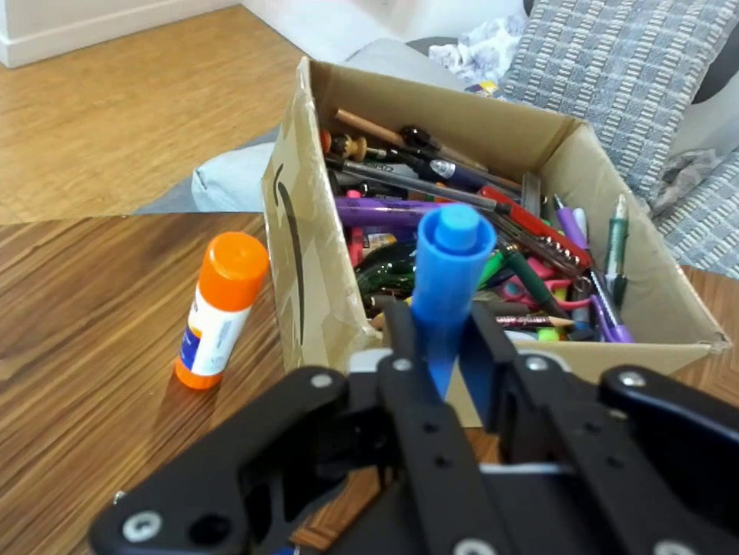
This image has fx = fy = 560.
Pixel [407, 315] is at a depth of 6.2 inches.
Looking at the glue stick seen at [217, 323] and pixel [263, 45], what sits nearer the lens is the glue stick seen at [217, 323].
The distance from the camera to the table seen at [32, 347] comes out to 11.1 inches.
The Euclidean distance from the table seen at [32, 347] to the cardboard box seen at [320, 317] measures 5.9 inches.
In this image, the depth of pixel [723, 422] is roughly 4.3 inches.
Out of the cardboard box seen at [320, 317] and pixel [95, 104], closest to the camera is the cardboard box seen at [320, 317].
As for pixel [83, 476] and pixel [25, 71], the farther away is pixel [25, 71].
